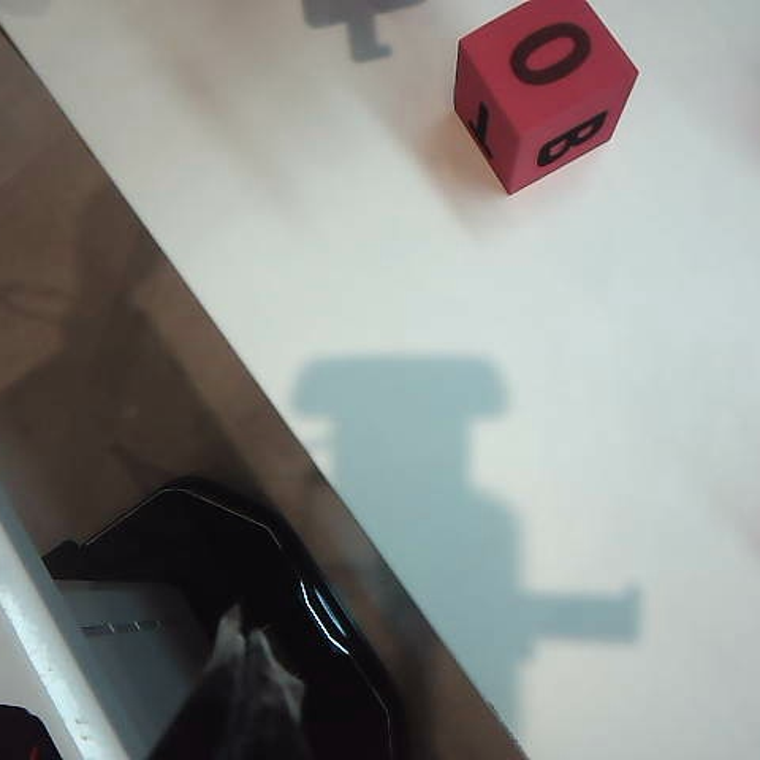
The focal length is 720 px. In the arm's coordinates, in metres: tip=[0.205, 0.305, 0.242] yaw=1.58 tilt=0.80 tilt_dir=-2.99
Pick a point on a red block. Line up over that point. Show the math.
Red block: at (545, 78)
Where the gripper would land: (374, 589)
Offset right in the picture ≈ 0.071 m
Offset up in the picture ≈ 0.193 m
Picture right, in the arm's axes = (cos(yaw), sin(yaw)) = (cos(1.58), sin(1.58)) = (-0.009, 1.000)
Picture up, in the arm's axes = (-sin(yaw), cos(yaw)) = (-1.000, -0.009)
Move = offset right * picture right + offset up * picture up = 0.071 * (-0.009, 1.000) + 0.193 * (-1.000, -0.009) = (-0.194, 0.069) m
Target = tip + move = (0.205, 0.305) + (-0.194, 0.069) = (0.011, 0.374) m
Length of the move = sqrt((-0.194)^2 + 0.069^2) = 0.206 m
Lined up already (within 0.02 m)? 0.206 >= 0.02, so no
